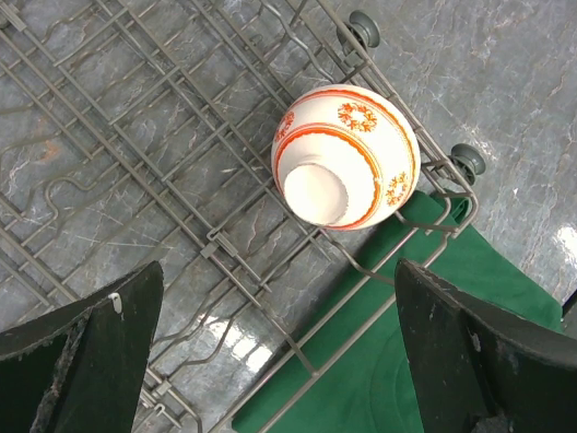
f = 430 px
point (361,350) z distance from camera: 36cm.
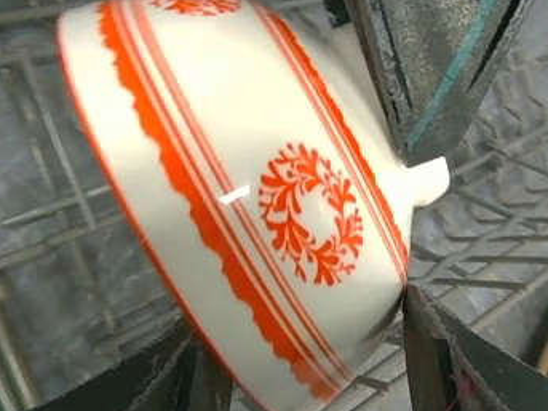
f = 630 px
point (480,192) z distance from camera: 39cm.
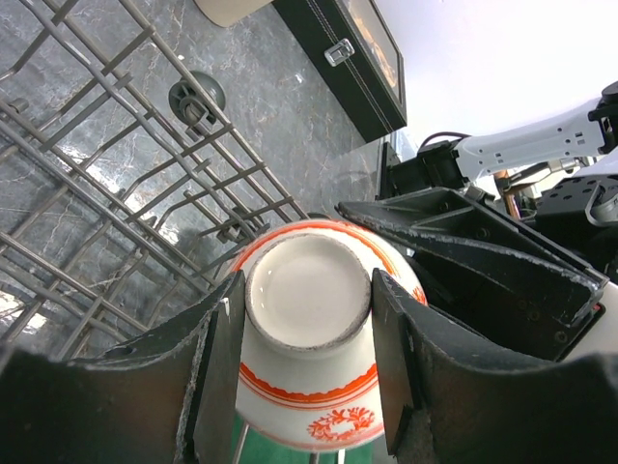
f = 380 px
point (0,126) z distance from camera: 19cm.
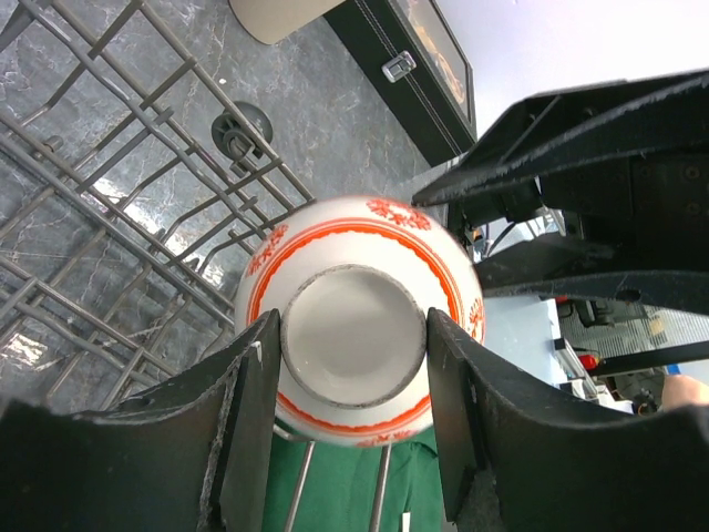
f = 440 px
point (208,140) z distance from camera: 32cm.
